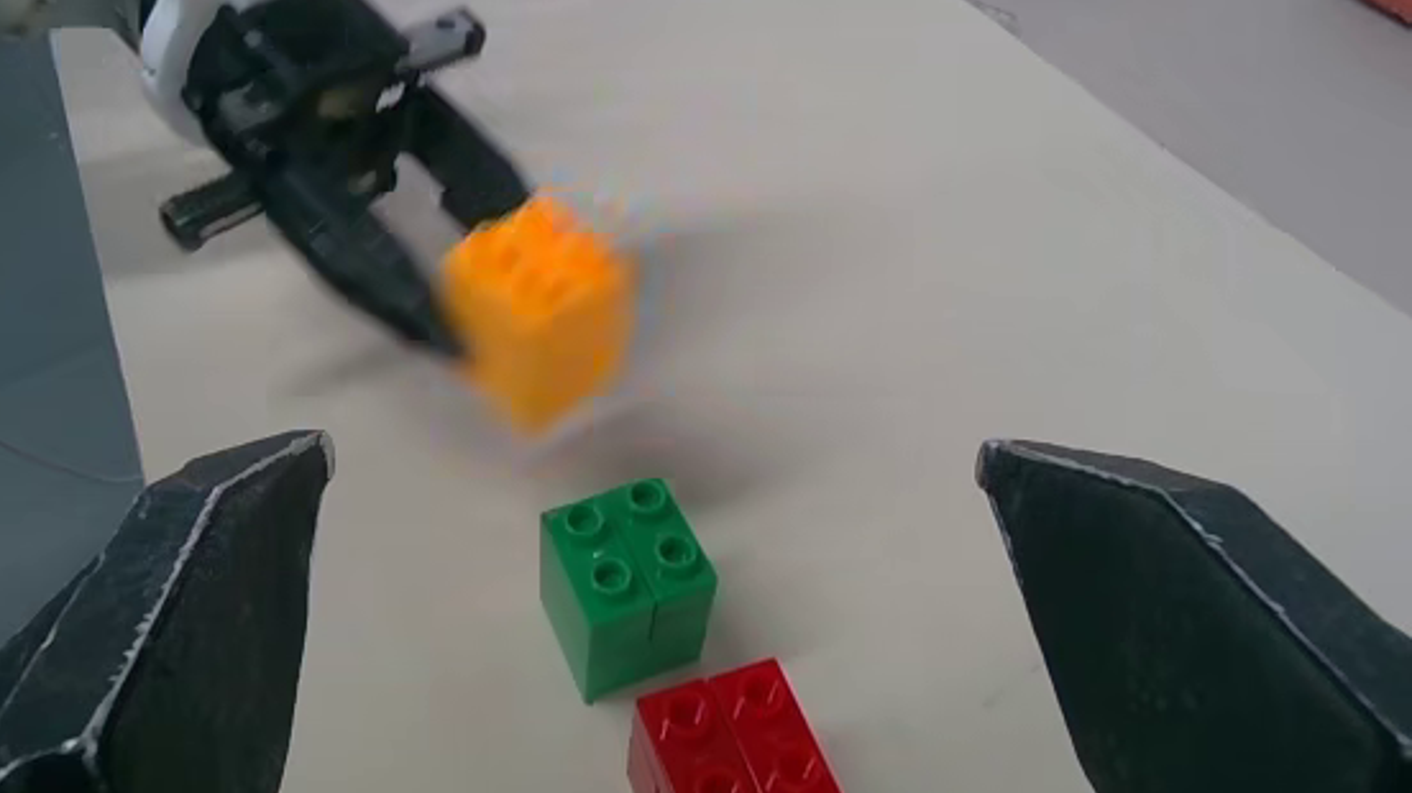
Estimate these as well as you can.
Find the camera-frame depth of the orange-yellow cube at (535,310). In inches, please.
8.8 inches

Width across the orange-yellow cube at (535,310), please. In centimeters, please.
4.8 centimeters

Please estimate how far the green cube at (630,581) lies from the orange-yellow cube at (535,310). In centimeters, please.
6.2 centimeters

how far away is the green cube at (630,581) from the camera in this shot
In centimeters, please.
21.5 centimeters

